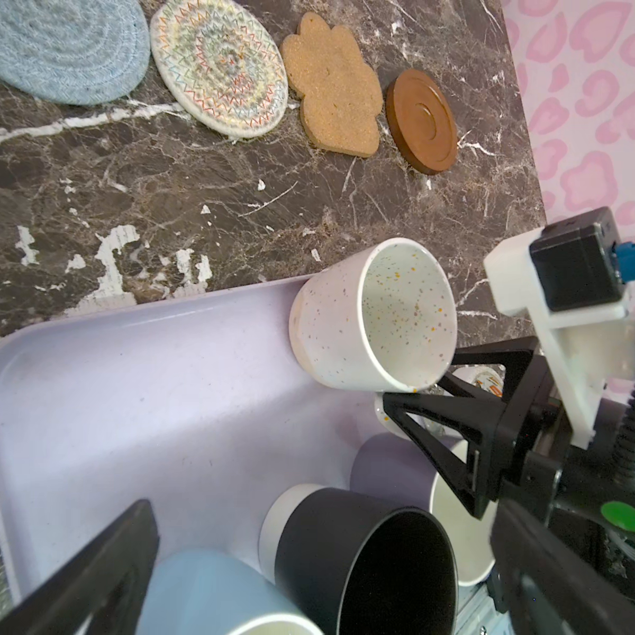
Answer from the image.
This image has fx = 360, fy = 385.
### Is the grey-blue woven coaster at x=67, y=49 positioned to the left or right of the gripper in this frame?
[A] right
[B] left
B

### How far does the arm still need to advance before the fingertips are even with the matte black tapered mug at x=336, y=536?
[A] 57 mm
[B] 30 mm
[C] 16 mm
A

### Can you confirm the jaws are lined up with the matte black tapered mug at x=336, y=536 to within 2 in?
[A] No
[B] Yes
A

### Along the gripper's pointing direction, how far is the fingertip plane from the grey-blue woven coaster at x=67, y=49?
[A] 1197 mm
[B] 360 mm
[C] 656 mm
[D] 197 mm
D

